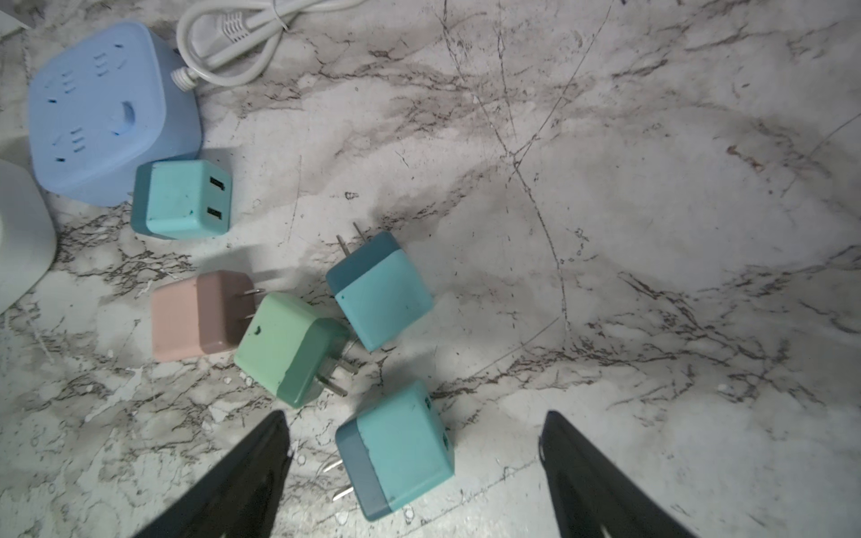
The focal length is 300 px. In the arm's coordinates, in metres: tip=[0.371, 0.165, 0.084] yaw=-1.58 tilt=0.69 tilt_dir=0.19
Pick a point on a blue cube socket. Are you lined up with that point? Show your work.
Blue cube socket: pixel (396, 449)
Spot straight below the gripper: (433, 389)
Error right in the image: about -0.016 m
Error up in the image: about -0.021 m
Image right, in the arm's axes = (cos(yaw), sin(yaw)) = (cos(-1.58), sin(-1.58)) = (-0.009, -1.000)
Image up, in the arm's axes = (-sin(yaw), cos(yaw)) = (1.000, -0.009)
Move = error right * image right + error up * image up = -0.016 * (-0.009, -1.000) + (-0.021) * (1.000, -0.009) = (-0.021, 0.016) m
Target = tip + move = (0.371, 0.165) + (-0.021, 0.016) = (0.350, 0.181) m
Length of the move = sqrt((-0.021)^2 + 0.016^2) = 0.026 m
Lined up (within 0.02 m)? 0.026 >= 0.02, so no
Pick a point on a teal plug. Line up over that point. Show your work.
Teal plug: pixel (180, 204)
Spot straight below the gripper: (433, 389)
Error right in the image: about -0.143 m
Error up in the image: about 0.094 m
Image right, in the arm's axes = (cos(yaw), sin(yaw)) = (cos(-1.58), sin(-1.58)) = (-0.009, -1.000)
Image up, in the arm's axes = (-sin(yaw), cos(yaw)) = (1.000, -0.009)
Move = error right * image right + error up * image up = -0.143 * (-0.009, -1.000) + 0.094 * (1.000, -0.009) = (0.095, 0.142) m
Target = tip + move = (0.371, 0.165) + (0.095, 0.142) = (0.466, 0.307) m
Length of the move = sqrt(0.095^2 + 0.142^2) = 0.171 m
Lined up already (within 0.02 m)? 0.171 >= 0.02, so no
